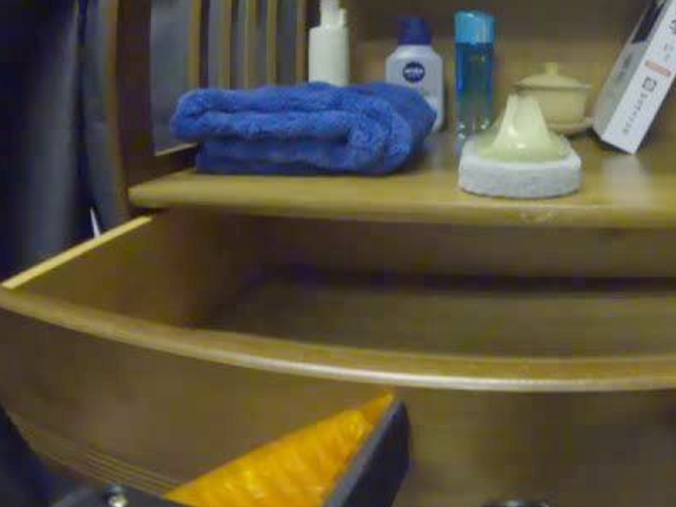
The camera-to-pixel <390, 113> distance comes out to 354 millimetres.
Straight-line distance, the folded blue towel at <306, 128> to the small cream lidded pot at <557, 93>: 256 millimetres.
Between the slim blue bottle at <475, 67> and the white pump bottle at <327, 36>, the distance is 165 millimetres.
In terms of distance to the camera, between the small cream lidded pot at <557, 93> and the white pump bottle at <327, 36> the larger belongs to the white pump bottle.
